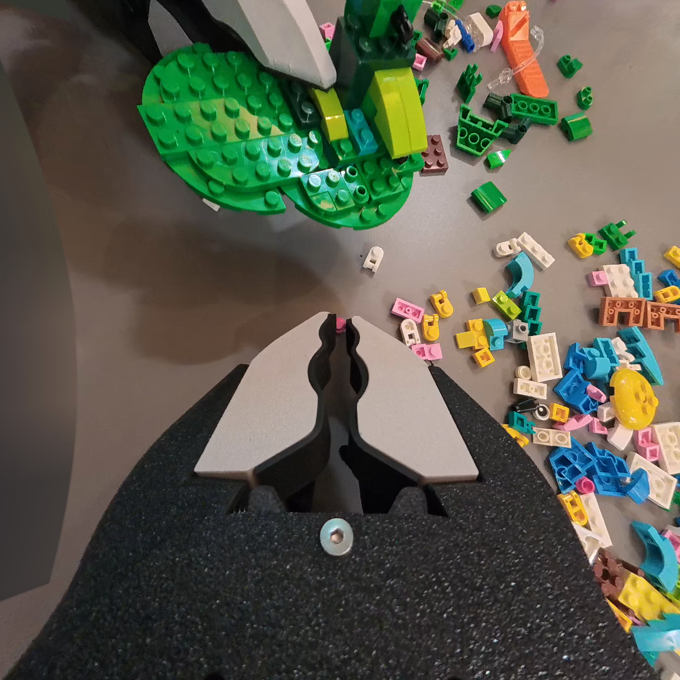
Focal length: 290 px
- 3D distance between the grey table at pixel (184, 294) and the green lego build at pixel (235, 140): 7.9 centimeters
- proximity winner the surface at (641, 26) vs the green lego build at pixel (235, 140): the green lego build at pixel (235, 140)
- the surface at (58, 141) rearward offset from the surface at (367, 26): 6.5 centimeters
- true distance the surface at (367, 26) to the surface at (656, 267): 21.3 centimeters
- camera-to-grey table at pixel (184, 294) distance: 14.5 centimeters
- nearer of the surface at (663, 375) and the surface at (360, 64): the surface at (360, 64)
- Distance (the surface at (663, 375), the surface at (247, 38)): 25.3 centimeters
